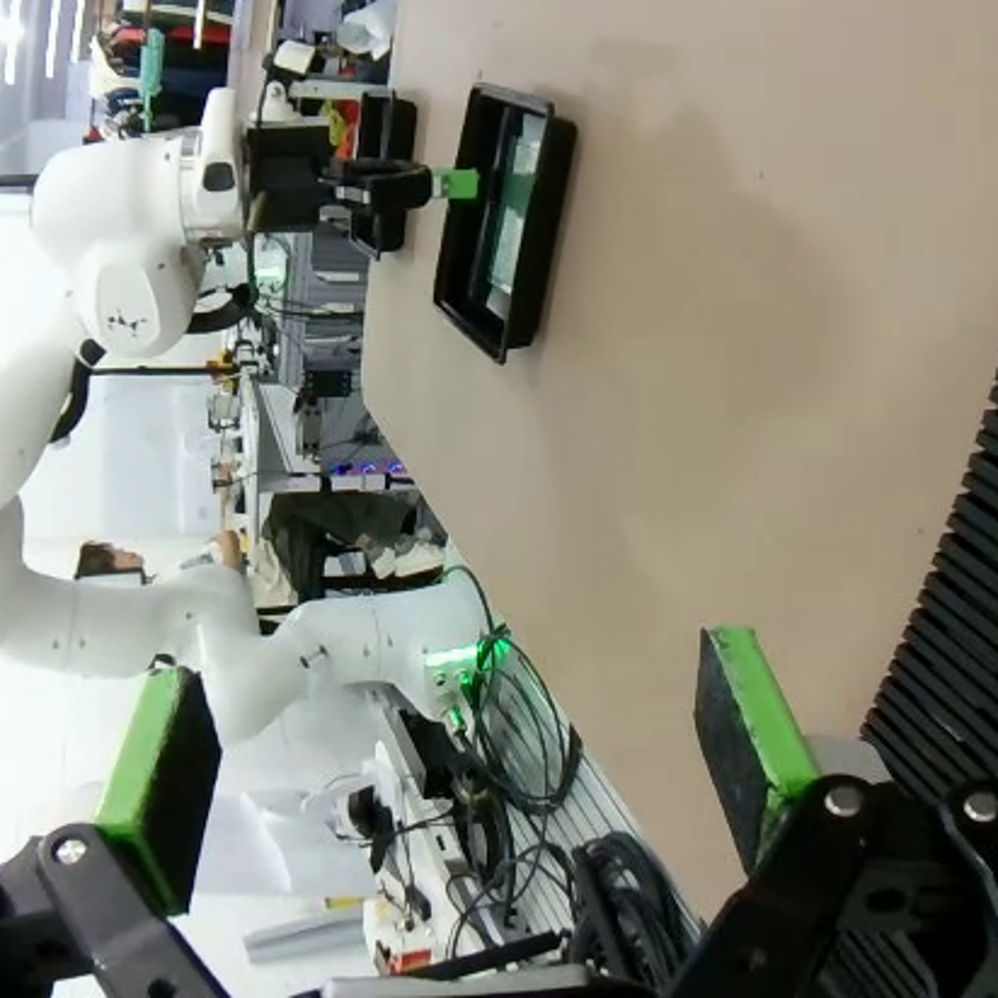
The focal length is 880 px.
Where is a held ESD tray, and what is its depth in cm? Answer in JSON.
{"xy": [548, 204], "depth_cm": 59.3}
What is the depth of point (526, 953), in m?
0.80
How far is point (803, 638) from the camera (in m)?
0.38
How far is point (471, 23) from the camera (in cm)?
74.0
